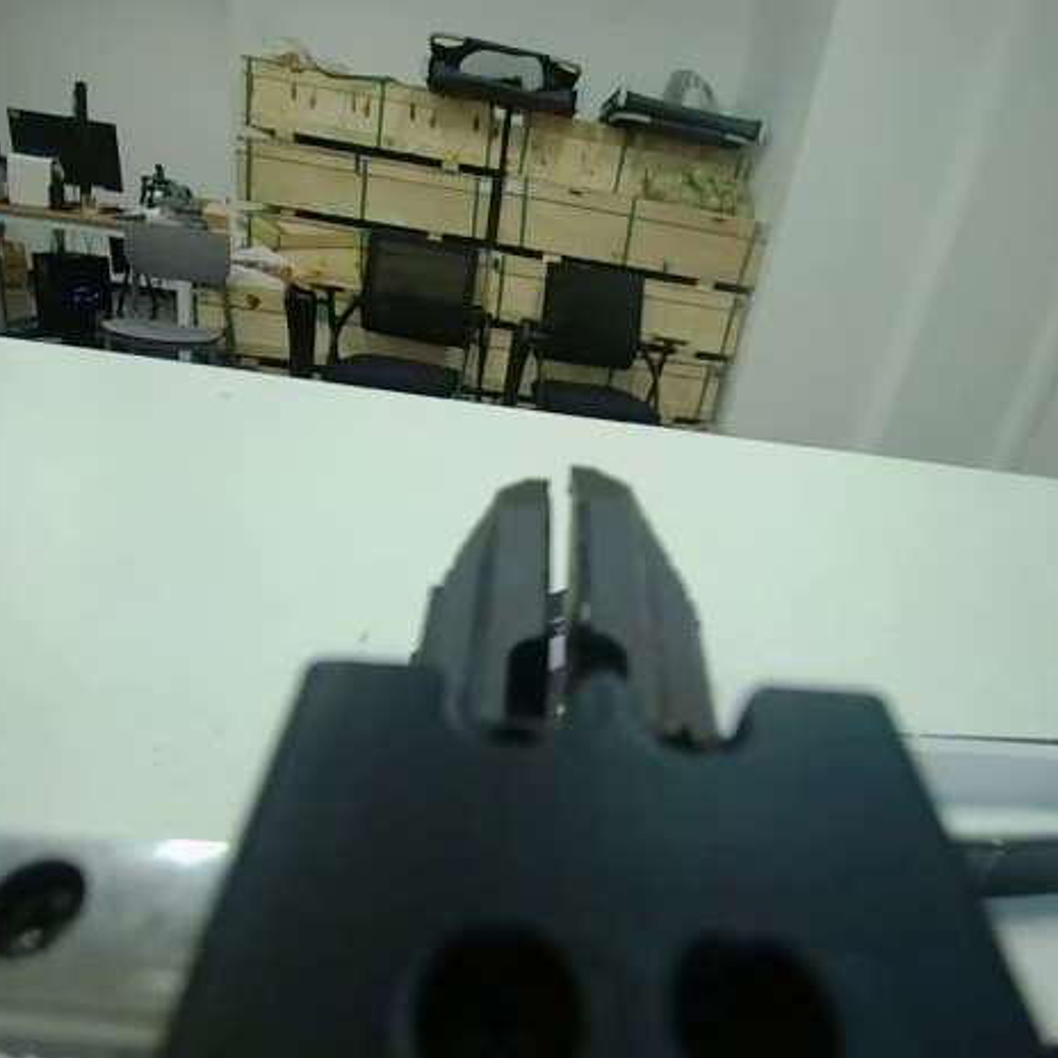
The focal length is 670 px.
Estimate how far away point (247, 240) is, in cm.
312.1
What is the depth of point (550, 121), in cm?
308.6
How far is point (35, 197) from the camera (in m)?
2.631
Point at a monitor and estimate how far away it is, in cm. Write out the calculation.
Pixel: (85, 147)
Endpoints: (12, 143), (120, 159)
Apparent size = √((120 - 12)² + (159 - 143)²) = 109 px
Real size ≈ 44.7 cm
Distance from the camera = focal length × real size / apparent size = 670 × 44.7 / 109 = 274.8 cm
